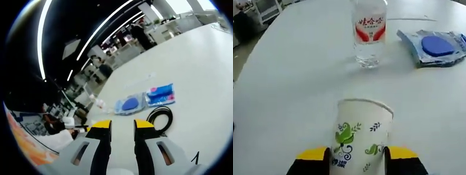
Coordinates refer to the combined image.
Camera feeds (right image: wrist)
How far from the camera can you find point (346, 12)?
440mm

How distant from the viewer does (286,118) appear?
0.654 feet

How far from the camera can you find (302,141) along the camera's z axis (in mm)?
173

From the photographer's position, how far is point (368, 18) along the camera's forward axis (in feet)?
0.526

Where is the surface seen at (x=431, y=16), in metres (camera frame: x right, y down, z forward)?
(0.347, -0.316, 0.407)

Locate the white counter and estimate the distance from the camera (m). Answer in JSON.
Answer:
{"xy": [293, 68], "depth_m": 0.276}

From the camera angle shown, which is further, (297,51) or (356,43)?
(297,51)

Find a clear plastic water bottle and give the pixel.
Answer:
(369, 21)

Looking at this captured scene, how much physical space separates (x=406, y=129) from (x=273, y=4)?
8.874ft

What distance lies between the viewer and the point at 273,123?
196 mm

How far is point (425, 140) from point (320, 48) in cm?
29.7

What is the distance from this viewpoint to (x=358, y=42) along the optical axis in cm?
20.1

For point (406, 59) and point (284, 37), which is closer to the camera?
point (406, 59)

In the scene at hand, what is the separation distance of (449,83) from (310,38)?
37.4cm

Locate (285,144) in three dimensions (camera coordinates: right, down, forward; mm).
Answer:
(-104, 89, 171)

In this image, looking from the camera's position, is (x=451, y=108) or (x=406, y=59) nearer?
(x=451, y=108)

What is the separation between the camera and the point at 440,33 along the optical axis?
28.7 cm

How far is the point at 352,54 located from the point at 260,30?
354.7 centimetres

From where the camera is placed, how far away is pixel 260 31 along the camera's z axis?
2.530 meters
